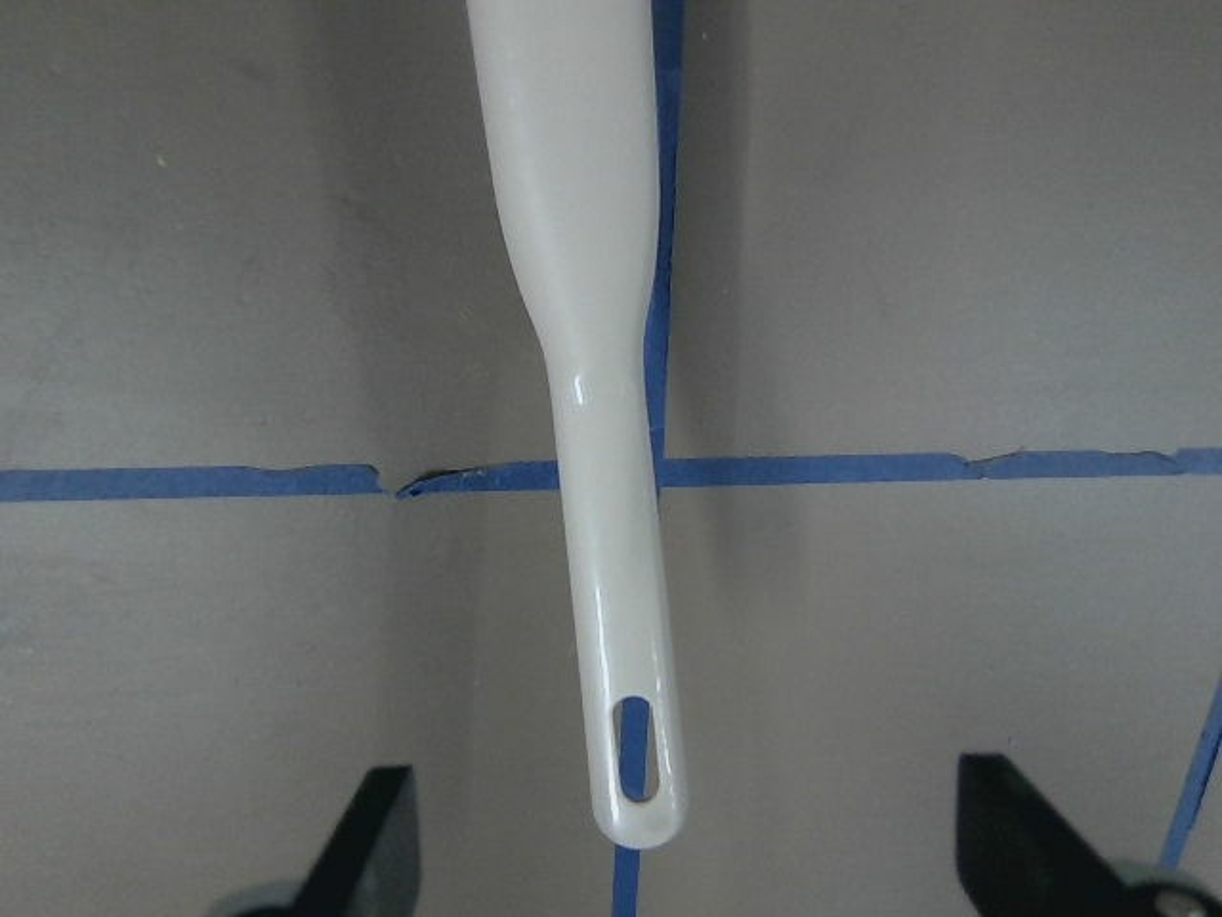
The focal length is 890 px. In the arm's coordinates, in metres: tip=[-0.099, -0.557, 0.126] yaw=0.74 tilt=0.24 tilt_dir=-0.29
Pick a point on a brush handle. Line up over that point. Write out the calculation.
Brush handle: at (562, 65)
Spot straight below the gripper: (636, 634)
Error right in the image: about -0.010 m
Error up in the image: about 0.127 m
Image right, in the arm's axes = (cos(yaw), sin(yaw)) = (cos(0.74), sin(0.74)) = (0.738, 0.674)
Image up, in the arm's axes = (-sin(yaw), cos(yaw)) = (-0.674, 0.738)
Move = error right * image right + error up * image up = -0.010 * (0.738, 0.674) + 0.127 * (-0.674, 0.738) = (-0.093, 0.087) m
Goal = tip + move = (-0.099, -0.557) + (-0.093, 0.087) = (-0.192, -0.470) m
Length of the move = sqrt((-0.093)^2 + 0.087^2) = 0.127 m
Lined up already (within 0.02 m)? 0.127 >= 0.02, so no
